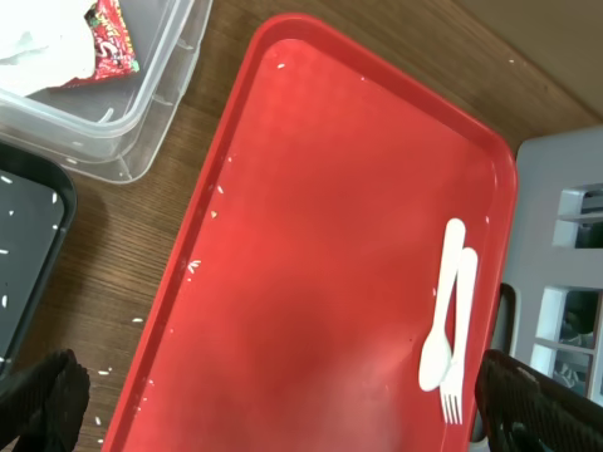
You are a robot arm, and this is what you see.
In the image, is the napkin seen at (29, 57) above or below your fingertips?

Above

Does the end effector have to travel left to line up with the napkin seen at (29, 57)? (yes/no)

Yes

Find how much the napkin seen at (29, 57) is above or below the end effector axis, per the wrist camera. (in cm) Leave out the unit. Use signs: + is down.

-5.8

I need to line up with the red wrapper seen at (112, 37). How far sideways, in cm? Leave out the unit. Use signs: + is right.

-10.7

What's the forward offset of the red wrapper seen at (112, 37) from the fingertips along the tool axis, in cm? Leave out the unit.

21.2

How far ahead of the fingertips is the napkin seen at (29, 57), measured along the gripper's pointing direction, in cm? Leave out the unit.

18.7

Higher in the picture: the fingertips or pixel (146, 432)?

The fingertips

